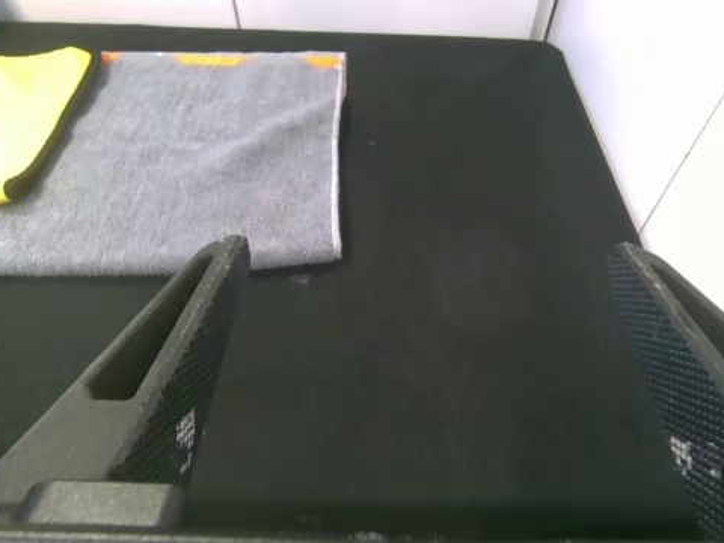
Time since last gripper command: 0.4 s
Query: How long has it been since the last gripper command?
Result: 0.4 s
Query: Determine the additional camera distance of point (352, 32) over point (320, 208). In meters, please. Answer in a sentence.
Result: The camera's distance to point (352, 32) is greater than its distance to point (320, 208) by 0.243 m.
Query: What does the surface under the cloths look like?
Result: It is a flat, dark, nearly black surface.
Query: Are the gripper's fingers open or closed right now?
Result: The gripper is open, with its fingers wide apart.
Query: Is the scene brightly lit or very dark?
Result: Brightly lit
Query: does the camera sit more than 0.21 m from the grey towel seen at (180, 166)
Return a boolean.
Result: True
